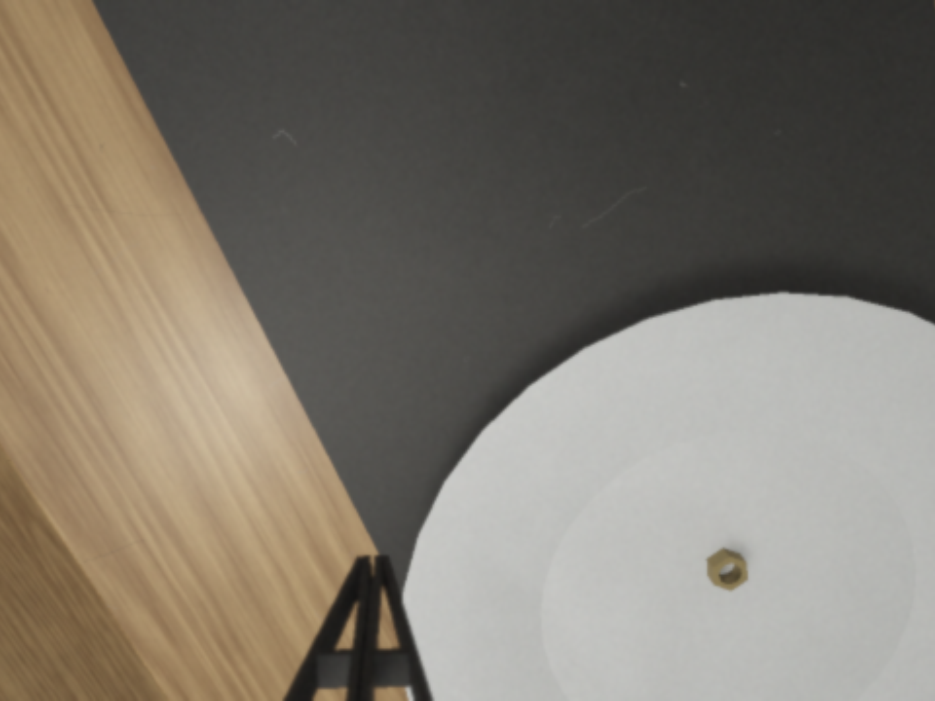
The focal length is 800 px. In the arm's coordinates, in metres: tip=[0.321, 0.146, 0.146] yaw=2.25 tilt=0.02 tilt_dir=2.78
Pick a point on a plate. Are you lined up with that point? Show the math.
Plate: at (780, 468)
Where the gripper would land: (386, 373)
Offset right in the picture ≈ 0.143 m
Offset up in the picture ≈ -0.038 m
Picture right, in the arm's axes = (cos(yaw), sin(yaw)) = (cos(2.25), sin(2.25)) = (-0.628, 0.778)
Picture up, in the arm's axes = (-sin(yaw), cos(yaw)) = (-0.778, -0.628)
Move = offset right × picture right + offset up × picture up = 0.143 × (-0.628, 0.778) + (-0.038) × (-0.778, -0.628) = (-0.060, 0.135) m
New position = tip + move = (0.321, 0.146) + (-0.060, 0.135) = (0.261, 0.281) m
Distance to move = √((-0.060)² + 0.135²) = 0.148 m
Lined up (within 0.02 m)? 0.148 ≥ 0.02, so no
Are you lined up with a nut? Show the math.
Nut: at (731, 577)
Where the gripper would land: (386, 373)
Offset right in the picture ≈ 0.128 m
Offset up in the picture ≈ -0.080 m
Picture right, in the arm's axes = (cos(yaw), sin(yaw)) = (cos(2.25), sin(2.25)) = (-0.628, 0.778)
Picture up, in the arm's axes = (-sin(yaw), cos(yaw)) = (-0.778, -0.628)
Move = offset right × picture right + offset up × picture up = 0.128 × (-0.628, 0.778) + (-0.080) × (-0.778, -0.628) = (-0.018, 0.150) m
New position = tip + move = (0.321, 0.146) + (-0.018, 0.150) = (0.303, 0.296) m
Distance to move = √((-0.018)² + 0.150²) = 0.151 m
Lined up (within 0.02 m)? 0.151 ≥ 0.02, so no
